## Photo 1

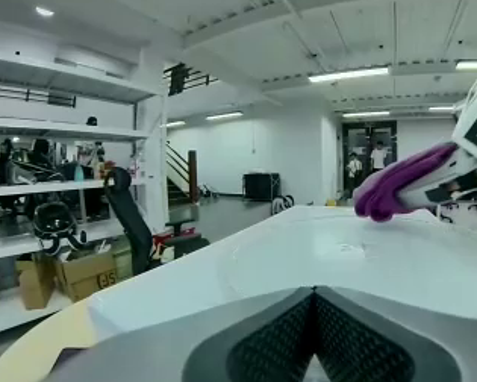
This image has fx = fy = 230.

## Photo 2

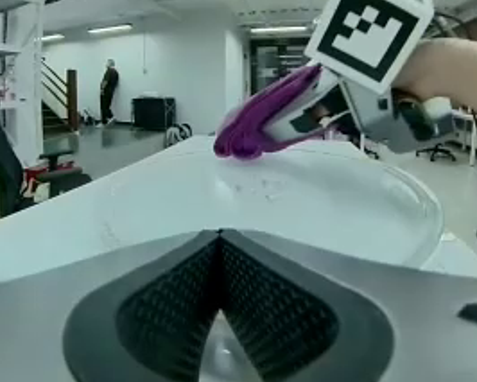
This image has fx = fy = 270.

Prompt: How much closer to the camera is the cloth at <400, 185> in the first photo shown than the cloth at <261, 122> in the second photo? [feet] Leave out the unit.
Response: 0.2

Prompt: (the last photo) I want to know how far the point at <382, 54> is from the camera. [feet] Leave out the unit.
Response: 0.5

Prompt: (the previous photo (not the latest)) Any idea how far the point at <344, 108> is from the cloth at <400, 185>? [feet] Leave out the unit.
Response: 16.6

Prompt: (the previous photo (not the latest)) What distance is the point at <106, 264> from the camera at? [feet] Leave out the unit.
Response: 6.1

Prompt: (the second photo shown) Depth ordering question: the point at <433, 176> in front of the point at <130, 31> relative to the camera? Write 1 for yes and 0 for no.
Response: 1

